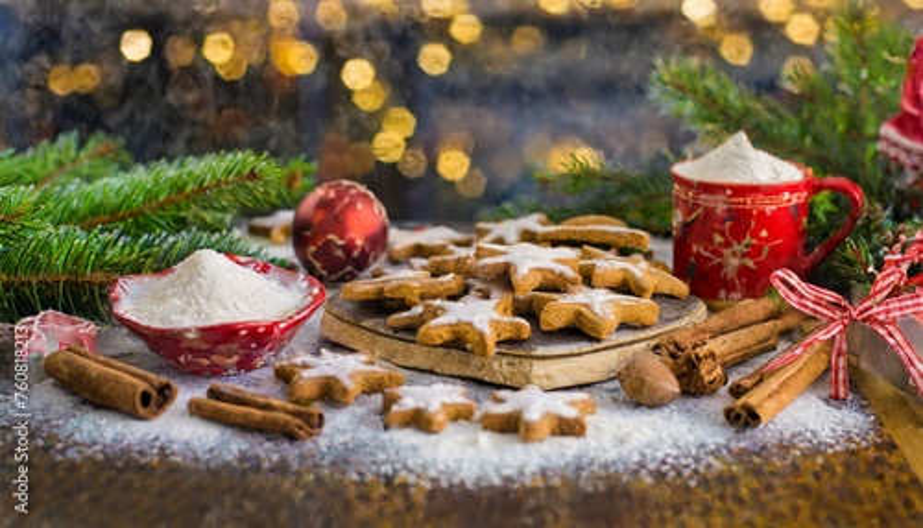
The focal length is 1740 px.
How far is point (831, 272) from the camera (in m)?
1.133
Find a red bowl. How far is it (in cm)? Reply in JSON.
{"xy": [220, 336], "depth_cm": 96.1}
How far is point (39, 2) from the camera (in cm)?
132.8
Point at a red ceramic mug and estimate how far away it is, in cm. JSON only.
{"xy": [750, 233], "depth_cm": 107.9}
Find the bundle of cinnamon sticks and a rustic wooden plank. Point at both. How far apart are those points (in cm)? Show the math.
Bundle of cinnamon sticks: at (724, 342), depth ≈ 100.7 cm
Rustic wooden plank: at (510, 357), depth ≈ 97.4 cm
Difference across the image ≈ 12.5 cm
Depth difference = 100.7 - 97.4 = 3.3 cm
Distance = √(difference across the image² + depth difference²) = √(12.5² + 3.3²) = 12.9 cm
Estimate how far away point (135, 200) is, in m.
1.117
